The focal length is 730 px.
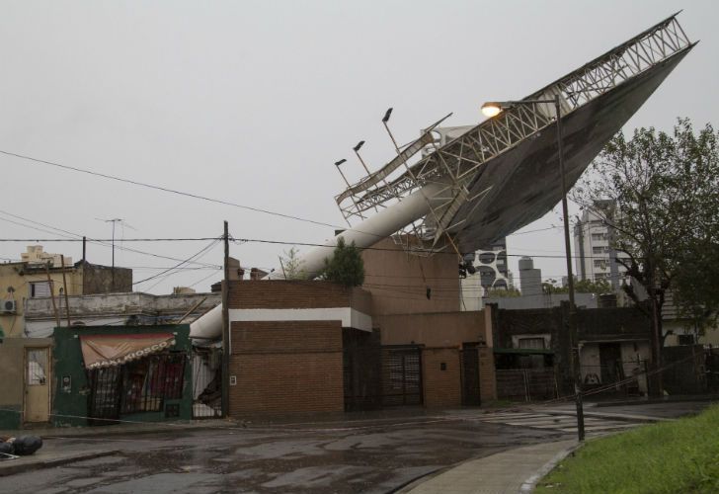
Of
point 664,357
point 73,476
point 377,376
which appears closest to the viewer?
point 73,476

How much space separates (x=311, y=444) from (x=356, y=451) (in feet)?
6.18

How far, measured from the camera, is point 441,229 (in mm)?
37281

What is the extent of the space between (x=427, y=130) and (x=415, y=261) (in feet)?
25.1

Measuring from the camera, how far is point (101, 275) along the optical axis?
2163 inches

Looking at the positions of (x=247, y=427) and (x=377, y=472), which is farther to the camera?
(x=247, y=427)

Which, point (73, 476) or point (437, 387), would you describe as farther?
point (437, 387)

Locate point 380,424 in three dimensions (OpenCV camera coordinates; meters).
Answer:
(0.68, 5.69, 23.31)

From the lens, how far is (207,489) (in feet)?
34.1

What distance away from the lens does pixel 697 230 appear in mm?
31359

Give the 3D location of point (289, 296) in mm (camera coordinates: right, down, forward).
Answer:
(-2775, 1988, 28953)

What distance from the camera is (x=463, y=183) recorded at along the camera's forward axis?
35.2 m

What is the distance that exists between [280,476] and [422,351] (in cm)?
2004

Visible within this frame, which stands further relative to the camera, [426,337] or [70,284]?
[70,284]

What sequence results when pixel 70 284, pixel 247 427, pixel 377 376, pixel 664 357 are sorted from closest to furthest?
1. pixel 247 427
2. pixel 377 376
3. pixel 664 357
4. pixel 70 284

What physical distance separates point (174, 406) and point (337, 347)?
678 centimetres

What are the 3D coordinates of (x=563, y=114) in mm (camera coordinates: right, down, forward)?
(9370, -6103, 33375)

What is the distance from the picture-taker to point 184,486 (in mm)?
10648

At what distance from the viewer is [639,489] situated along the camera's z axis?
6.76 m

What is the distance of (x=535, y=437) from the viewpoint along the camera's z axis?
1809 centimetres

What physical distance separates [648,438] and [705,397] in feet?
68.8

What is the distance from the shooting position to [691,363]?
35.2 meters

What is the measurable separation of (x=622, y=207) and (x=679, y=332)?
1620 centimetres
